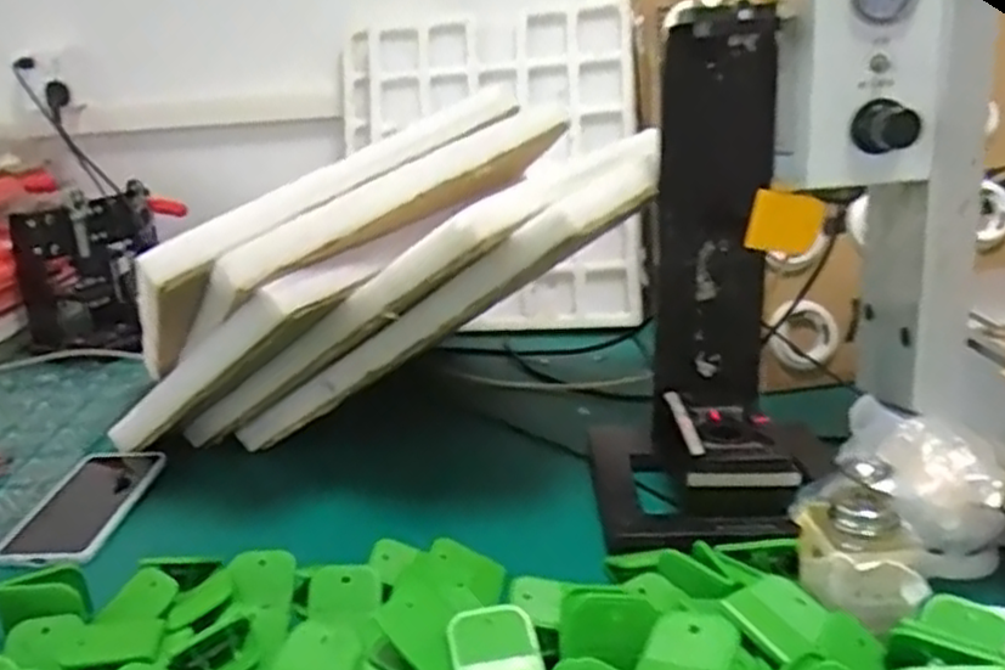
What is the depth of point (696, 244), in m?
0.559
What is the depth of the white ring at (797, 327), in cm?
87.8
